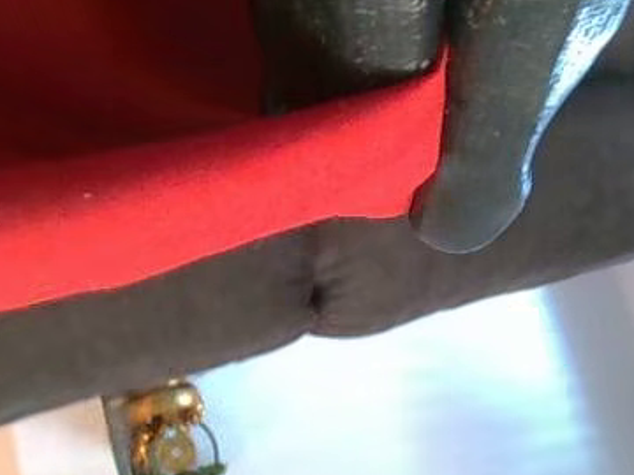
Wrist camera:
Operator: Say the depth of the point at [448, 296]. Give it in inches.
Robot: 28.1
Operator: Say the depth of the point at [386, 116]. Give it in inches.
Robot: 2.5
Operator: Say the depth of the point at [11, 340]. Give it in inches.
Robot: 22.1
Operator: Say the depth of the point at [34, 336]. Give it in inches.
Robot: 22.4
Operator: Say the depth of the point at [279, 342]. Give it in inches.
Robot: 26.1
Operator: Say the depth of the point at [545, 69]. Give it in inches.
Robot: 2.4
